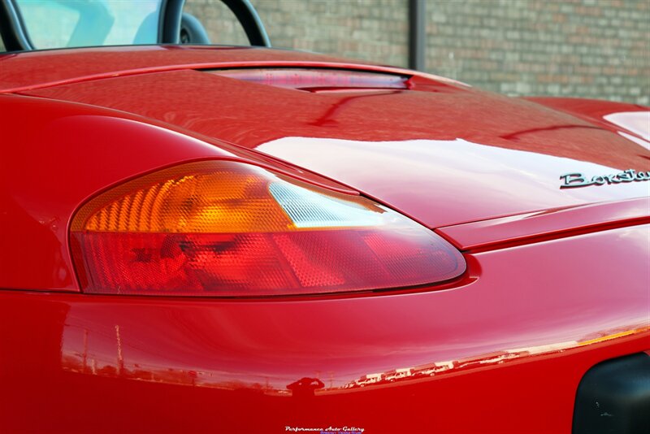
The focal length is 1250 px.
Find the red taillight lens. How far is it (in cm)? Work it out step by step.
Position in the image: (247, 239)
Edges: (71, 229), (461, 255)
Size in pixels = sqrt((461 - 71)^2 + (255 - 229)^2) = 391 px
Actual size: about 43.0 cm
Depth = focal length * actual size / size in pixels = 1250 * 43.0 / 391 = 137.5 cm
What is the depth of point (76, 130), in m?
1.400
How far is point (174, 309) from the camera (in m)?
1.314
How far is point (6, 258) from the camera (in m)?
1.369
